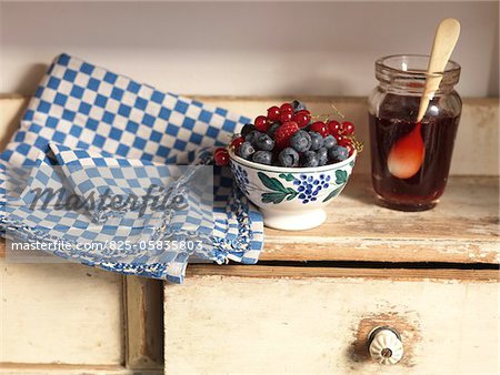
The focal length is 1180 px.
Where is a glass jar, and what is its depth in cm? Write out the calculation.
Position in the image: (409, 139)
Edges: (408, 210), (415, 56)
Apparent size = √((415 − 408)² + (210 − 56)²) = 154 px
Real size ≈ 13.1 cm
Distance = focal length × real size ÷ apparent size = 1180 × 13.1 ÷ 154 = 100.4 cm
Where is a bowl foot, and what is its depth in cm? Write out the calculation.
Position in the image: (293, 219)
Edges: (263, 219), (326, 219)
Apparent size = 326 − 263 = 63 px
Real size ≈ 5.1 cm
Distance = focal length × real size ÷ apparent size = 1180 × 5.1 ÷ 63 = 95.5 cm
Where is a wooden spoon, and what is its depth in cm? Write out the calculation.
Position in the image: (413, 140)
Edges: (399, 178), (452, 18)
Apparent size = √((452 − 399)² + (178 − 18)²) = 169 px
Real size ≈ 14.2 cm
Distance = focal length × real size ÷ apparent size = 1180 × 14.2 ÷ 169 = 99.1 cm
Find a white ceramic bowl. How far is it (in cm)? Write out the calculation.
Position in the image: (291, 190)
Edges: (238, 185), (339, 193)
Apparent size = √((339 − 238)² + (193 − 185)²) = 101 px
Real size ≈ 8.1 cm
Distance = focal length × real size ÷ apparent size = 1180 × 8.1 ÷ 101 = 94.6 cm
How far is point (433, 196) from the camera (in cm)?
102.1
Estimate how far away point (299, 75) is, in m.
1.12
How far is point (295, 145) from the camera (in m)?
0.93
